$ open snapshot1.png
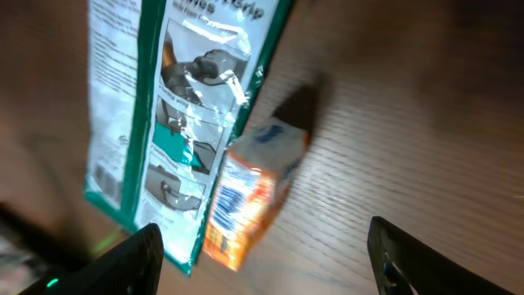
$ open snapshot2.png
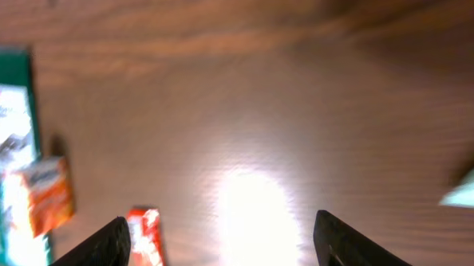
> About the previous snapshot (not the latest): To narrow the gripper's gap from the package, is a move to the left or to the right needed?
left
